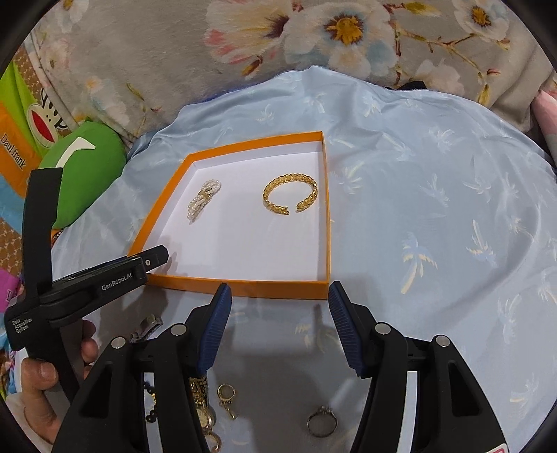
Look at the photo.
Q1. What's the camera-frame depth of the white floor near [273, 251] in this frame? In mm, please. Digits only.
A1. 195

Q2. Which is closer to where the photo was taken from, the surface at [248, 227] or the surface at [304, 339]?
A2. surface at [304, 339]

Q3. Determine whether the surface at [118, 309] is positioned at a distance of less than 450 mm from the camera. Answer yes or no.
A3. Yes.

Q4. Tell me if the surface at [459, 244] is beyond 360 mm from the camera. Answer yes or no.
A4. No.

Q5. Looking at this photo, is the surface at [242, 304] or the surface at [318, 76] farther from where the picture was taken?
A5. surface at [318, 76]

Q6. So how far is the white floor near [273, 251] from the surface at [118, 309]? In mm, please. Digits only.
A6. 193

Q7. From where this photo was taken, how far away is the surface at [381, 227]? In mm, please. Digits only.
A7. 184

